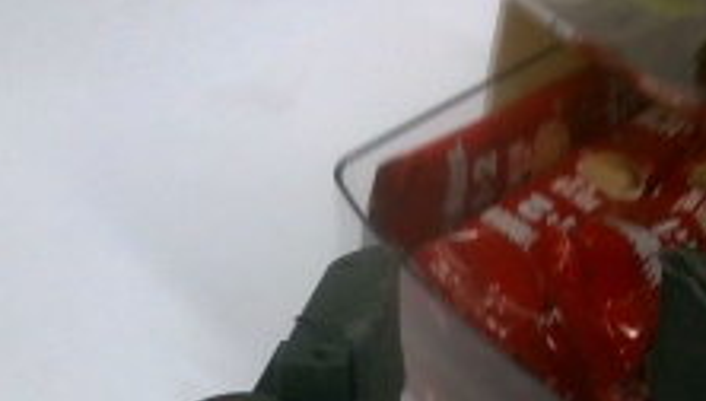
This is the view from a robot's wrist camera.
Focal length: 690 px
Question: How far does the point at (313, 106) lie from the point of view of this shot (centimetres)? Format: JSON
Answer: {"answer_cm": 28.3}

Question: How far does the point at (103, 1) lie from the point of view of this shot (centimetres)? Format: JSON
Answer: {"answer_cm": 33.9}

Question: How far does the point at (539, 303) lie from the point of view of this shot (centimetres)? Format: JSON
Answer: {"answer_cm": 12.2}

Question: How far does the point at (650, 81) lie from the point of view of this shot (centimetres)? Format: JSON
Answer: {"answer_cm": 11.5}

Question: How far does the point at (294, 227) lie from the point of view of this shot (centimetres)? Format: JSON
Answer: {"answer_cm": 23.5}

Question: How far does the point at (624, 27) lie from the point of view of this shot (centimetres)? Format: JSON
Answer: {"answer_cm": 11.7}

